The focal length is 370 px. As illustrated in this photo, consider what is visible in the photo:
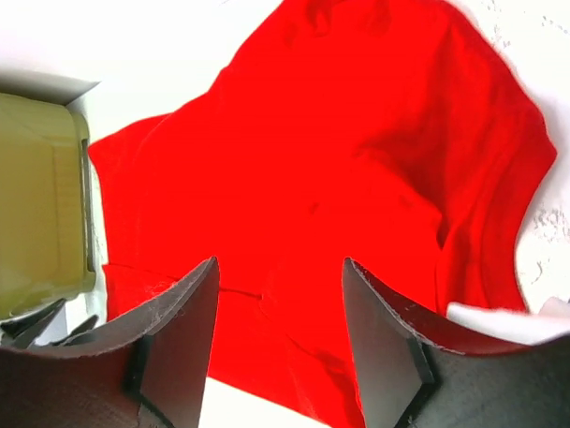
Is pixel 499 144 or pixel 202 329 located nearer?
pixel 202 329

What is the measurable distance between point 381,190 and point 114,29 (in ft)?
1.199

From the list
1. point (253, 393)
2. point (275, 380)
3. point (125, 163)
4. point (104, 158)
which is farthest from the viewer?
point (104, 158)

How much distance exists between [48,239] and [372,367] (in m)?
0.628

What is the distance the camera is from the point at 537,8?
7.96 inches

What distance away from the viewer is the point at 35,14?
1.249ft

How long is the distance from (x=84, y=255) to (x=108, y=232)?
8.0 centimetres

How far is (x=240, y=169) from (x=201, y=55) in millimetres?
144

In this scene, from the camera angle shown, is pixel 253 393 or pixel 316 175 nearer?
pixel 316 175

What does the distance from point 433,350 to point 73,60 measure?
1.942 ft

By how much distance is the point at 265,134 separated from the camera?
335 mm

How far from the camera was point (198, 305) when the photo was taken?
4.45 inches

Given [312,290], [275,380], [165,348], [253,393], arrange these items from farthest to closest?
[253,393]
[275,380]
[312,290]
[165,348]

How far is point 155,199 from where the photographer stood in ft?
1.564

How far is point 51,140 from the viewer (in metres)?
0.580

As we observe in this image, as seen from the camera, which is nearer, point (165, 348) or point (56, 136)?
point (165, 348)

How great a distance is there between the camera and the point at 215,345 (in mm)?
417

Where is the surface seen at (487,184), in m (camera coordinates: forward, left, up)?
(0.218, -0.121, 0.018)

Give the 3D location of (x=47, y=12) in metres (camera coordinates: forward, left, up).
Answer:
(0.378, 0.247, 0.209)

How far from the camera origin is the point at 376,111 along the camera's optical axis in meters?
0.260

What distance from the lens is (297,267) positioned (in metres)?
0.324

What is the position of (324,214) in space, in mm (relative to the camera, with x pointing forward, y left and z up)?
(300, -32, 0)

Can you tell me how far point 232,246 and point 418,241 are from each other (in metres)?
0.200
